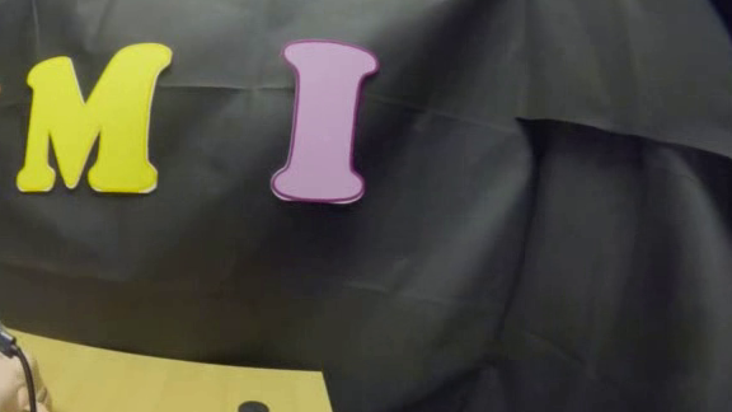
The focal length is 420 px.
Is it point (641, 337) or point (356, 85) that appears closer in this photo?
point (641, 337)

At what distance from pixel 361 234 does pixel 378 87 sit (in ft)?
1.08

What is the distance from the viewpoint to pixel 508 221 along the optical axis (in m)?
0.88

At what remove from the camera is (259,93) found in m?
0.74

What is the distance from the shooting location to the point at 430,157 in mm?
830

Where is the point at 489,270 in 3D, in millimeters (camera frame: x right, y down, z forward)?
(276, 145, 886)

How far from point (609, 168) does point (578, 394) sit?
1.603 ft

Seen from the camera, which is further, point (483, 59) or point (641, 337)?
point (483, 59)

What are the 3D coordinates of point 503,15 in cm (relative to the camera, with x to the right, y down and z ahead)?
(34.0, -53.2, 86.8)

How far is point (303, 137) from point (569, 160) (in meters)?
0.54

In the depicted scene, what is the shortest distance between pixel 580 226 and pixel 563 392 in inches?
14.40

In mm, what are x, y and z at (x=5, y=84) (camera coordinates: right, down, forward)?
(-754, -388, 642)

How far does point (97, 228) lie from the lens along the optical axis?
0.71 metres

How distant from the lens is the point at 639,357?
1.858 feet

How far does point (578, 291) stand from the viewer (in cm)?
73.2

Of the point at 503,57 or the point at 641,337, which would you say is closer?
the point at 641,337

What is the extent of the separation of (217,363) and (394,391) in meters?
0.41

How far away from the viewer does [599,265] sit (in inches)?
27.74

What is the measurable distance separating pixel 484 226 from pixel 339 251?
31.5cm

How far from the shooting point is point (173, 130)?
0.72 meters

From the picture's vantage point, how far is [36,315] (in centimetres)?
67.4
